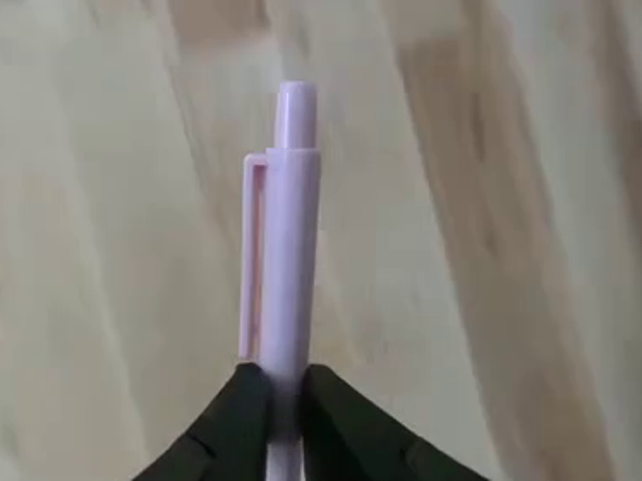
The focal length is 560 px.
<question>I want to point straight at the pale pink pen near (280,241). In my camera view, up or down?</question>
<answer>Up.</answer>
<question>Determine the left-right offset of the pale pink pen near (280,241) from the fingertips.</question>
<answer>0.3 centimetres left, more or less.</answer>
